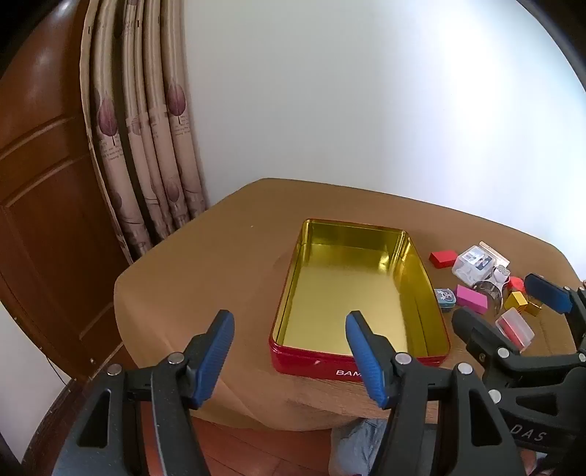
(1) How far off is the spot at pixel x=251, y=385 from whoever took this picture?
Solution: It's about 20.8 cm away.
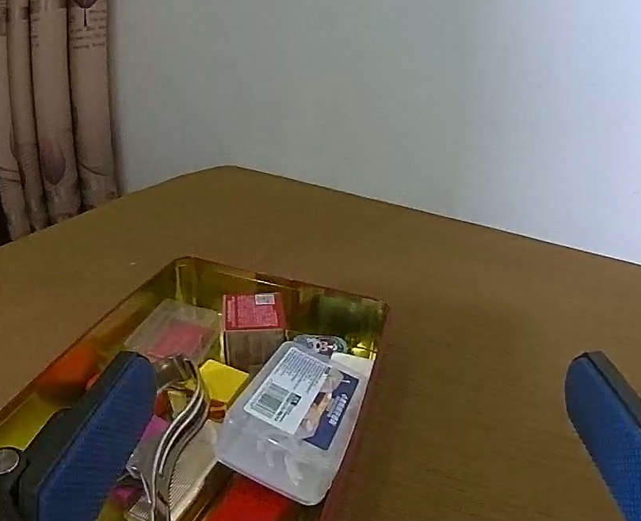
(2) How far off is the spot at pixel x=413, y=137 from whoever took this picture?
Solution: It's about 62.3 cm away.
